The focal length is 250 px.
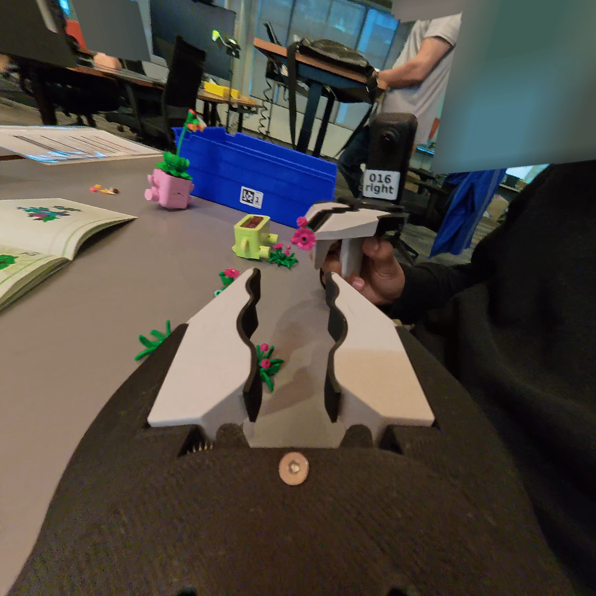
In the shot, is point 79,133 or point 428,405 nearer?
point 428,405

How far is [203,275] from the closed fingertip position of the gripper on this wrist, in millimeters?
179

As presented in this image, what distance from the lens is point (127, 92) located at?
1704mm

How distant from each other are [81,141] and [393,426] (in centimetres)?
78.7

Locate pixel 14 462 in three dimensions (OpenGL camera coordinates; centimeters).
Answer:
(-14.7, -8.5, -13.0)

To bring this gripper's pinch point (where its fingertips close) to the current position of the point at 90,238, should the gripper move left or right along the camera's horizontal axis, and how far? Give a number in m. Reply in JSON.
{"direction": "left", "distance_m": 0.243}

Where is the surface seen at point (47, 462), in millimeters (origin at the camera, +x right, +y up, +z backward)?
(-134, -87, -133)

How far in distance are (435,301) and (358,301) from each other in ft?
0.93

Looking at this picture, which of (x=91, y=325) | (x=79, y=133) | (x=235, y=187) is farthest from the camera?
(x=79, y=133)

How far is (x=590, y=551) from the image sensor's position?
0.428 ft

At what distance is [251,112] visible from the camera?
4.14 metres

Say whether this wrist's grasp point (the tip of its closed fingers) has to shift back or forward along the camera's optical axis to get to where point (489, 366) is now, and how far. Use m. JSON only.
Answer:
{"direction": "forward", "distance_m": 0.044}

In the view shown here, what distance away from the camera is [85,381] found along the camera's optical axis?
16.9 cm

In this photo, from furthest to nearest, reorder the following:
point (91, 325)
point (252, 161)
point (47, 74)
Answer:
1. point (47, 74)
2. point (252, 161)
3. point (91, 325)

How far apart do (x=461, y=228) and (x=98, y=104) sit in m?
3.03

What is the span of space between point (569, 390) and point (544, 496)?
67 mm

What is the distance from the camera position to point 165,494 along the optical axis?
46 mm

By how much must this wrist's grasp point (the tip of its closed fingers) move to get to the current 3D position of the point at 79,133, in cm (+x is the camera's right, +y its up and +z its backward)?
(-52.0, 37.8, -44.3)

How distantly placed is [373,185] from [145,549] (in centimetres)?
31.8

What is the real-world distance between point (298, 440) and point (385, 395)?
0.435ft

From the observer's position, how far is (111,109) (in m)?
2.23

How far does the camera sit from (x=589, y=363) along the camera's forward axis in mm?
163

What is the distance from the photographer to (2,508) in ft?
0.38

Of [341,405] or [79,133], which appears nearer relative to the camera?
[341,405]

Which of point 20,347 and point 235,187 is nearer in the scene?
point 20,347

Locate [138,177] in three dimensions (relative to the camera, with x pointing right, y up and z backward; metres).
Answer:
(-0.305, 0.231, -0.478)

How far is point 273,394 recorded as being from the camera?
19.9 cm
